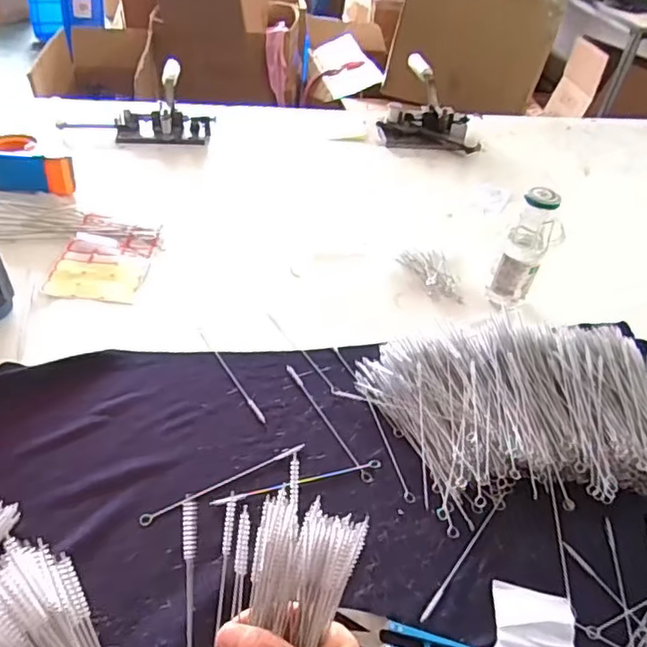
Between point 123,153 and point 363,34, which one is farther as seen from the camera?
point 363,34

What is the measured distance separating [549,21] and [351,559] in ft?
6.074

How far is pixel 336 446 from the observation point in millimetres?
588

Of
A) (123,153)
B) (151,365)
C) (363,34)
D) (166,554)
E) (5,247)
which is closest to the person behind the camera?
(166,554)

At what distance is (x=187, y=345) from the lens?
0.664m

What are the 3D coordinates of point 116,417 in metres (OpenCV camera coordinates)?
(-0.210, 0.095, 0.579)

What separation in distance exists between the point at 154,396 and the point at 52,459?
11.4cm

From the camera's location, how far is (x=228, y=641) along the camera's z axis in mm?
304

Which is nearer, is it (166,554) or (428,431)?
(166,554)

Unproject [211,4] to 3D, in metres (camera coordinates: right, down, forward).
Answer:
(-0.365, -1.032, 1.887)

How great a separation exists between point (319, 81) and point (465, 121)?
1.082 meters

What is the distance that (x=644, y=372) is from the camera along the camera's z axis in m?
0.639

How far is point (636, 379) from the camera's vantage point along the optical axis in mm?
627

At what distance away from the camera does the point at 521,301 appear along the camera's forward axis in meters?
0.782

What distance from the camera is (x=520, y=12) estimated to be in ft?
5.669

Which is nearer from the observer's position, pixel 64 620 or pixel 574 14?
pixel 64 620

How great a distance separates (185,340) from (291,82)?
1697mm

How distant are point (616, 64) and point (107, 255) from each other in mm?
1844

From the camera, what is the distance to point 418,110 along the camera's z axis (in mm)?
1130

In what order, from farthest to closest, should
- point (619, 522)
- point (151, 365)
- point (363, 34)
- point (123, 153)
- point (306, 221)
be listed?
point (363, 34) > point (123, 153) > point (306, 221) > point (151, 365) > point (619, 522)

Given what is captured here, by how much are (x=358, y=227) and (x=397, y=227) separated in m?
0.062

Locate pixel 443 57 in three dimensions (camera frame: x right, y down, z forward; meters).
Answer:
(0.394, -0.876, 1.930)

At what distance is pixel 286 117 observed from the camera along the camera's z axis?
1131 millimetres
